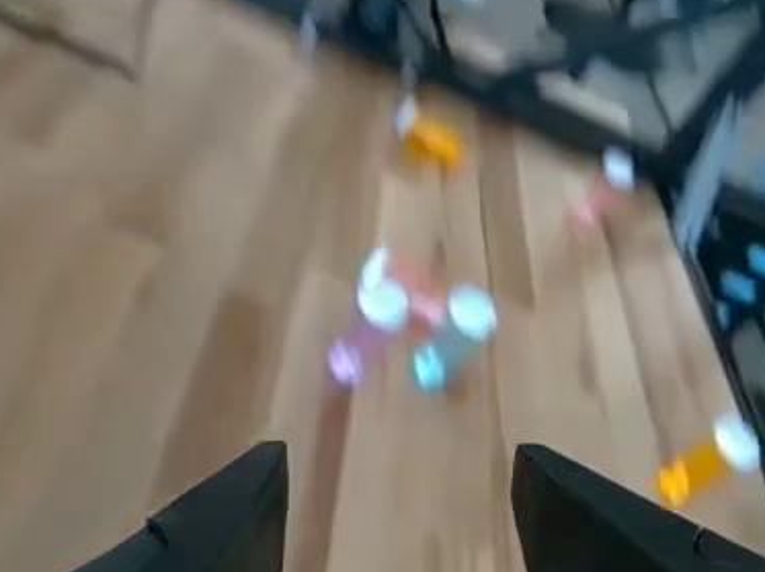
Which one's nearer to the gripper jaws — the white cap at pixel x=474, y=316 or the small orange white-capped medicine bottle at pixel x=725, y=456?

The white cap

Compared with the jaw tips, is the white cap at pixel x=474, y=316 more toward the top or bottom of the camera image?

Top

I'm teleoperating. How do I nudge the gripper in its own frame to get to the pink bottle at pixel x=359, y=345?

0.3 inches to the left, 2.4 inches down, 9.8 inches forward

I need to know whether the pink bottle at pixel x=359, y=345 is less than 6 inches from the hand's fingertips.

No

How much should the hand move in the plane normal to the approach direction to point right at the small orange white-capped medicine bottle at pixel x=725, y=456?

8.2 inches to the right, 5.1 inches down

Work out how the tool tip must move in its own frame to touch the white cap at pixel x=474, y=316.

2.1 inches to the right, 1.7 inches down, 9.7 inches forward

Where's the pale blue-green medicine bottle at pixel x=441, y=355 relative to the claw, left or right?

Right

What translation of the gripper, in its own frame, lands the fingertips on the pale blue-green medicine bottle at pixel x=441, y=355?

1.6 inches to the right, 2.9 inches down, 10.5 inches forward

